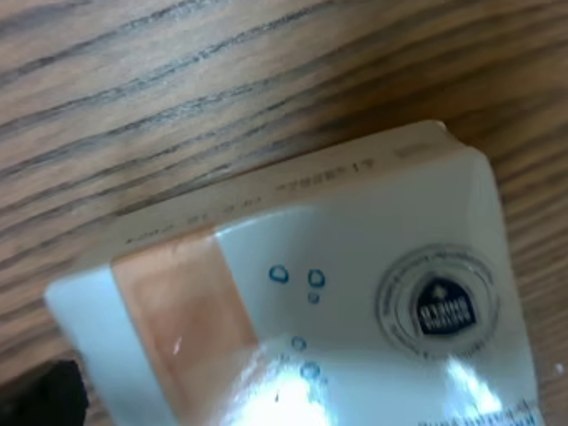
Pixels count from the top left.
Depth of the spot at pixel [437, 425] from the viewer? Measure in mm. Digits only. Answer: 96
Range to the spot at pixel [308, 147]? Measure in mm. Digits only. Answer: 122
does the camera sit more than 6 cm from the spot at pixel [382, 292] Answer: yes
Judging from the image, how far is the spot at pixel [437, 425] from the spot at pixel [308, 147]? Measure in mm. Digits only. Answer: 63
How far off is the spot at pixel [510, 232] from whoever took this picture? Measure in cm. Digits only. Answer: 12.7
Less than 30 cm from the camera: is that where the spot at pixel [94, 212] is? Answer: yes
